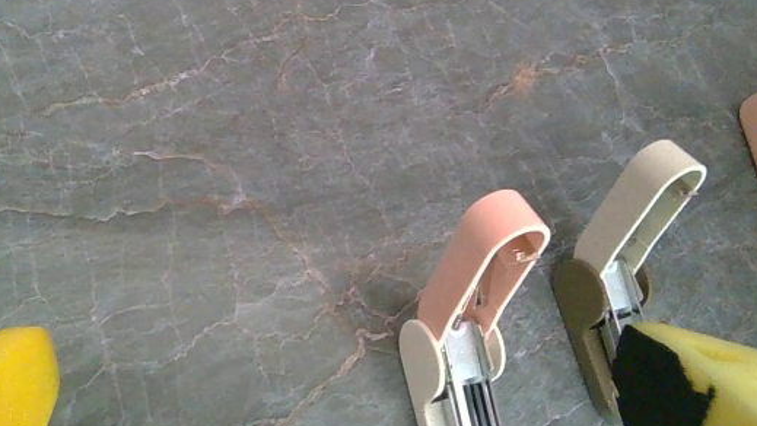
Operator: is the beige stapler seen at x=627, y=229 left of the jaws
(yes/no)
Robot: No.
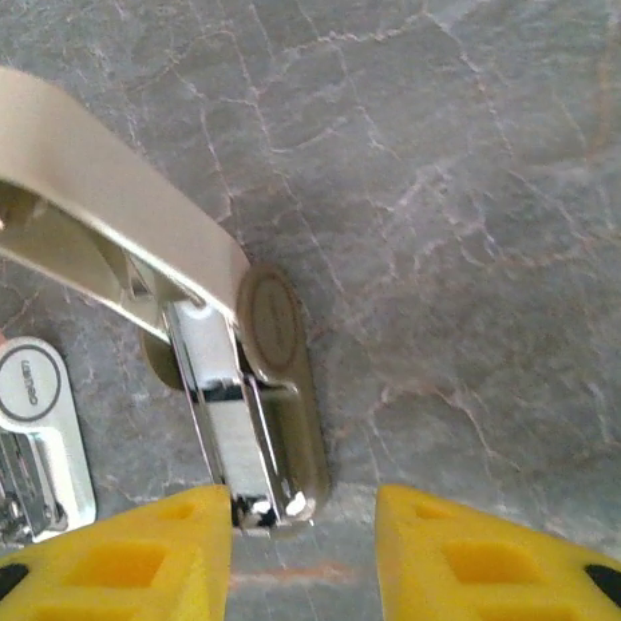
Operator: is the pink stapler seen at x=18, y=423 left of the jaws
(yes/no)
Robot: Yes.
